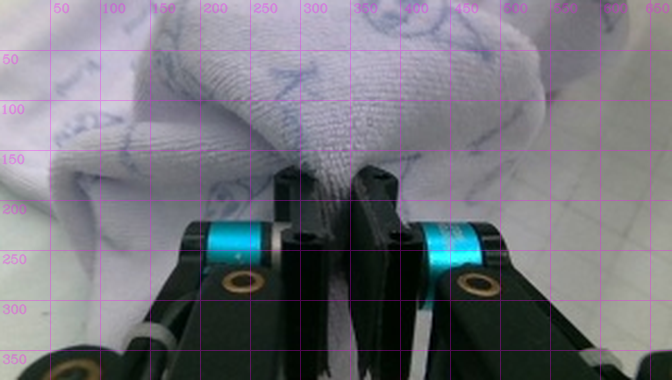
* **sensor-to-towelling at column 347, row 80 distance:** 11.6cm
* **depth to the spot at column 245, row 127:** 12.5cm
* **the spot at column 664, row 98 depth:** 25.8cm
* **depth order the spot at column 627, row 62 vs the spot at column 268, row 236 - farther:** the spot at column 627, row 62
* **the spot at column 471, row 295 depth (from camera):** 7.2cm
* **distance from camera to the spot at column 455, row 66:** 12.2cm
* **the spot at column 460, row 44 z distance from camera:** 12.4cm
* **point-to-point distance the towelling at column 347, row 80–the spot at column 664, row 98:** 21.3cm
